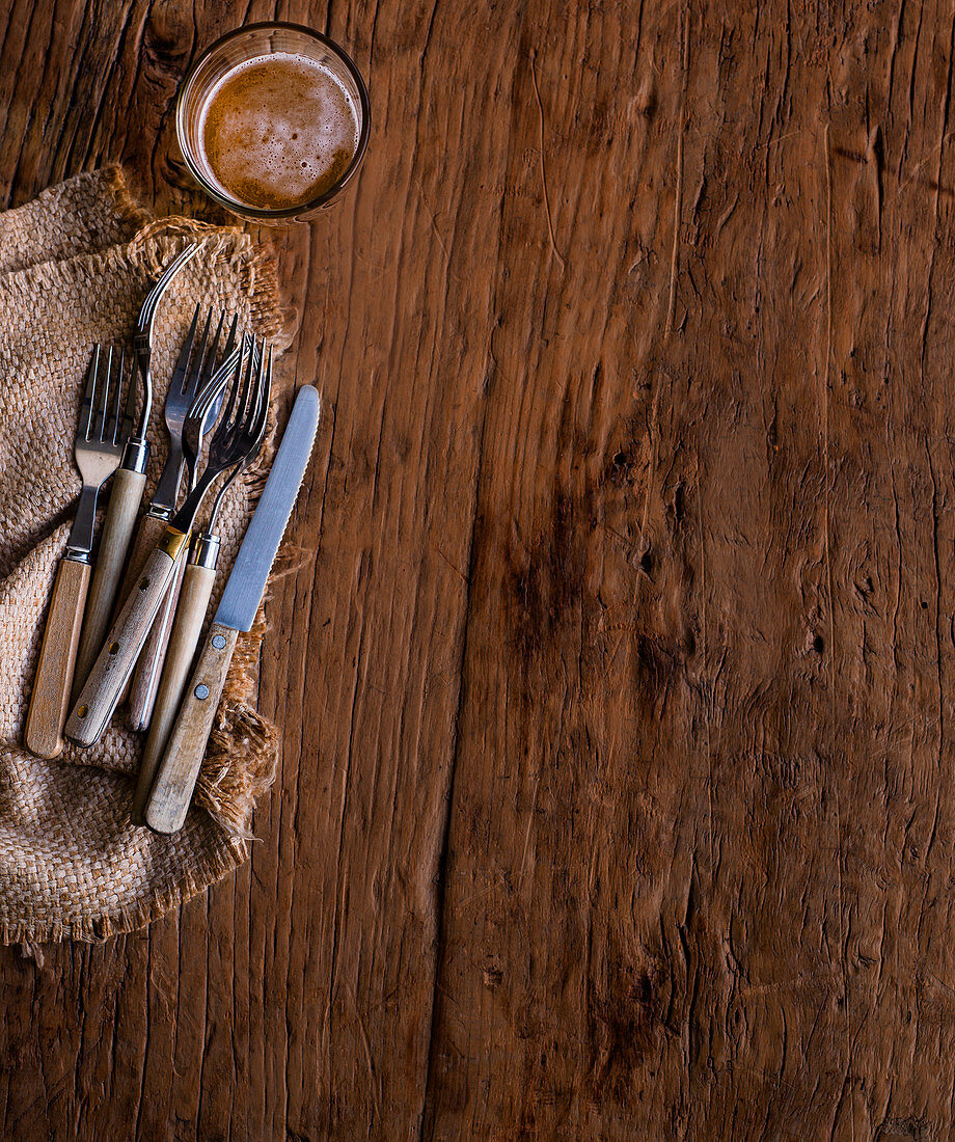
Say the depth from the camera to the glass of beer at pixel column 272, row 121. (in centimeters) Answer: Roughly 54.1 cm from the viewpoint.
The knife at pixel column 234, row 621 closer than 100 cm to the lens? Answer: Yes.
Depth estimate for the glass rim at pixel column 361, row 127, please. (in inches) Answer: 21.4 in.
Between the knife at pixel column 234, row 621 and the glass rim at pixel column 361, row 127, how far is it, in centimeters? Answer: Around 22.3 cm, point to point.
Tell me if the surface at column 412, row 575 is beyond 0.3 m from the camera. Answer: Yes.
